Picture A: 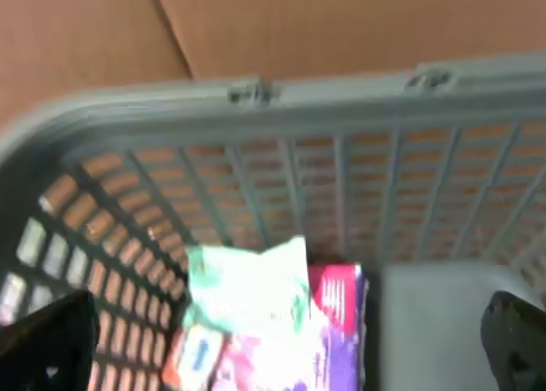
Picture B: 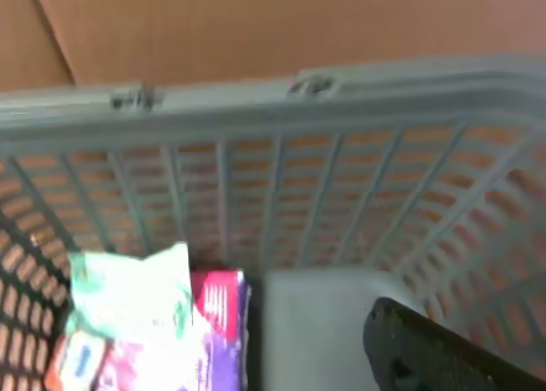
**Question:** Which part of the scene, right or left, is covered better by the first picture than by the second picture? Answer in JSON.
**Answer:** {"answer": "left"}

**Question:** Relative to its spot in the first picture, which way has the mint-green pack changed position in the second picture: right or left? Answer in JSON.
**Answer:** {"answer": "left"}

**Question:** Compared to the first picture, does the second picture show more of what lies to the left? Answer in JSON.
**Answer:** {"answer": "no"}

